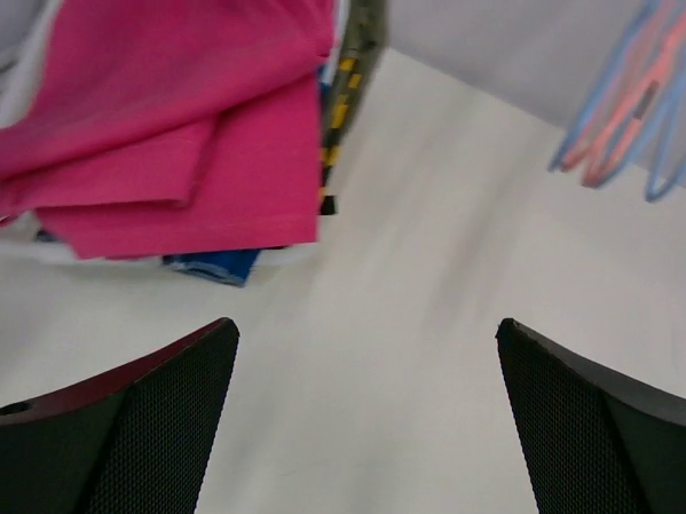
is the pink cloth at (126, 155) more right than the gripper fingers
True or false?
Answer: false
What advance is still needed to bring the fingertips level with the pink cloth at (126, 155)?
Answer: 142 millimetres
